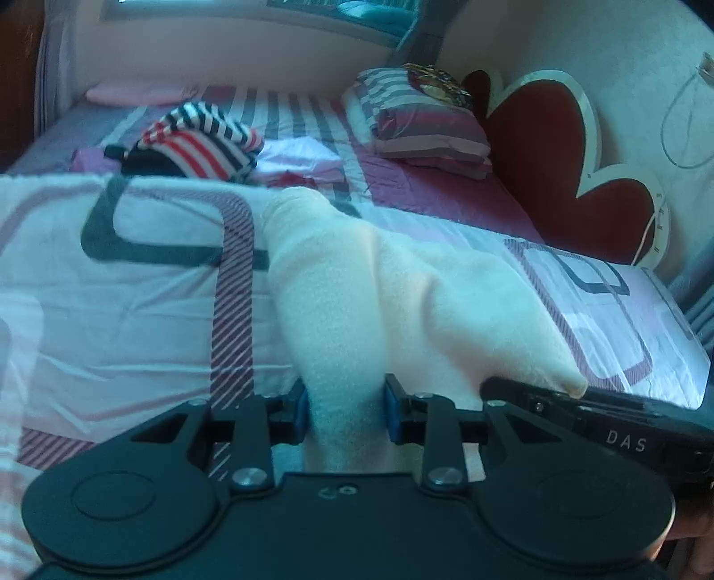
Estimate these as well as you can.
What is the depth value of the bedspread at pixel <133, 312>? 7.1 in.
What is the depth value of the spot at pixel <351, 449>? 5.3 in.
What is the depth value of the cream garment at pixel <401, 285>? 7.4 in.
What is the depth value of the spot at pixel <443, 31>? 49.0 in.
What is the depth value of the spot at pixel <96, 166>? 22.9 in.
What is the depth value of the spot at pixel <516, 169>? 48.3 in.
